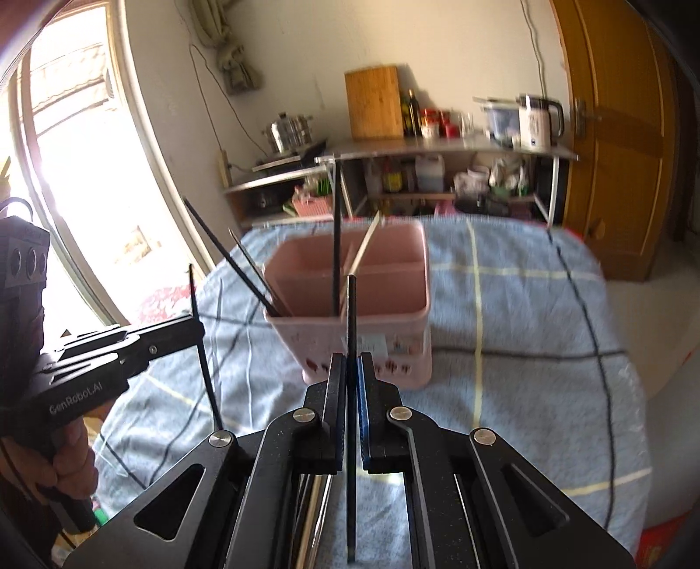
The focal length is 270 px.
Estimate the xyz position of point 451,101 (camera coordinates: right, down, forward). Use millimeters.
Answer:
(560, -1043, 1109)

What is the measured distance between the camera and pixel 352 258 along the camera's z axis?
0.263 meters

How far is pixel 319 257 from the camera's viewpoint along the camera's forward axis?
0.288 metres

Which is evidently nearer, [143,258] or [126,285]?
[126,285]

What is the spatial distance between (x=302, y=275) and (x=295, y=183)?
134.3cm

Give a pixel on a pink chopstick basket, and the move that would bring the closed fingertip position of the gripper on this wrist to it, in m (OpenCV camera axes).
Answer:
(394,307), offset (0.042, -0.024, 0.122)

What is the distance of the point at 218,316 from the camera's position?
0.436 meters

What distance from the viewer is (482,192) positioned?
1.208m

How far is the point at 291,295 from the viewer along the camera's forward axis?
0.870ft

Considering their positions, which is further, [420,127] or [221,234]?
[221,234]

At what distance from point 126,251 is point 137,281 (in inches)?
34.49

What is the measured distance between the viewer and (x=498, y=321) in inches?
11.72

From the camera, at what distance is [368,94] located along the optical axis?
118.8 centimetres

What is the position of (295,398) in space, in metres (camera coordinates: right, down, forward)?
(-0.060, 0.120, 0.287)

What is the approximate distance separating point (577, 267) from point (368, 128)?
136.6 centimetres

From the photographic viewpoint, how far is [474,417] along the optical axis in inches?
8.70

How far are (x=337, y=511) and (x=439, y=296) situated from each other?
291 mm

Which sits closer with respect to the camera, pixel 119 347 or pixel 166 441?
pixel 119 347

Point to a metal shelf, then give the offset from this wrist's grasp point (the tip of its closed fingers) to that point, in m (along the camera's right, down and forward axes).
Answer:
[438,149], offset (0.374, -0.639, 0.834)
